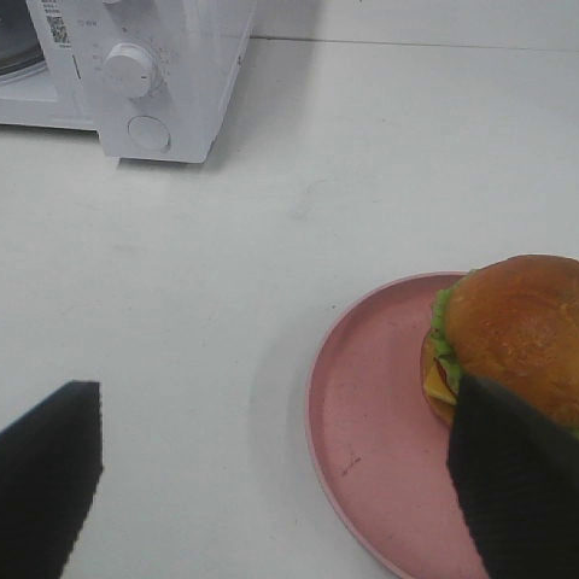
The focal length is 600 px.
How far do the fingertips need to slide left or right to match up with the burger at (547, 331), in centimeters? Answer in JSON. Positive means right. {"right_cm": 14.1}
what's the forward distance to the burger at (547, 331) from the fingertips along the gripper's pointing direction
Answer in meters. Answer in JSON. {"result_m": 0.172}
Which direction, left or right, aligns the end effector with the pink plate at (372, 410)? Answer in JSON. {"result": "right"}
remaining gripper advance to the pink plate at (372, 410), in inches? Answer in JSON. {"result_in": 8.9}
